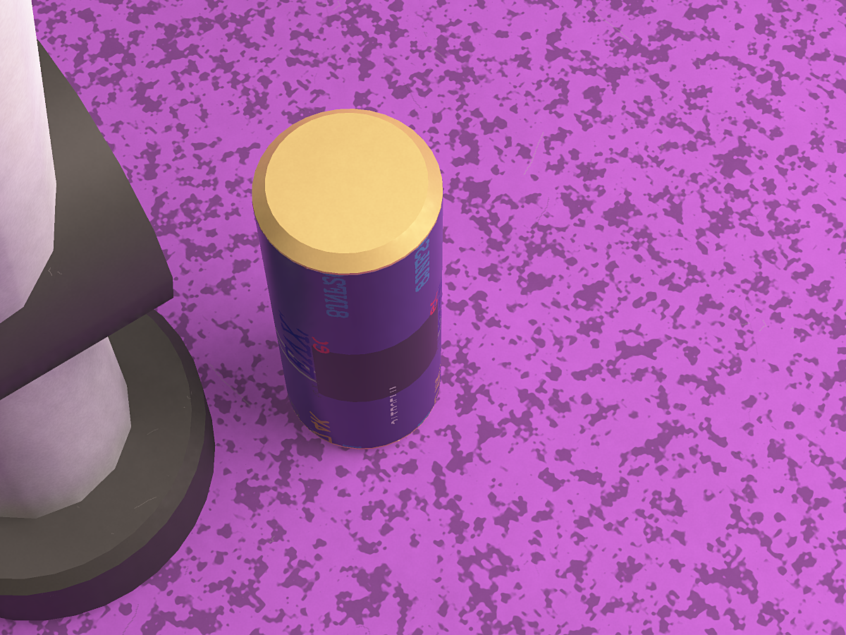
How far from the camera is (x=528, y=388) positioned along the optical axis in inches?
23.09

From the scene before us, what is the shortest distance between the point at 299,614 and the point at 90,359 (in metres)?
0.120

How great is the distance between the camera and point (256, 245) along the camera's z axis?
612 mm

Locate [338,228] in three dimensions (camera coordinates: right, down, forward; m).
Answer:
(-0.023, -0.024, 0.461)

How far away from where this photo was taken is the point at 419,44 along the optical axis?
65.1cm

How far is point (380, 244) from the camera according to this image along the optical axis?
0.459 meters

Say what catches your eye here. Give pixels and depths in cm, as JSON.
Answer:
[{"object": "can", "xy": [354, 272], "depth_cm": 46.0}]

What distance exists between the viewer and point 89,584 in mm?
528

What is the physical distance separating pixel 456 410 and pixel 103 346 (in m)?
0.135

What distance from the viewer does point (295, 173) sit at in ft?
1.538

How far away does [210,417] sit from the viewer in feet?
1.871

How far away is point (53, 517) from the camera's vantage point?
1.736 ft

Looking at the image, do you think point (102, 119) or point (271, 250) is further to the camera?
point (102, 119)

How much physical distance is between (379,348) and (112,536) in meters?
0.104

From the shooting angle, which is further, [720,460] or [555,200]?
[555,200]

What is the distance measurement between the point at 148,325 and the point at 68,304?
0.139 metres

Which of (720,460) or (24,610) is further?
(720,460)

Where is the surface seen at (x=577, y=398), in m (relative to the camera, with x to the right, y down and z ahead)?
(0.053, 0.028, 0.585)
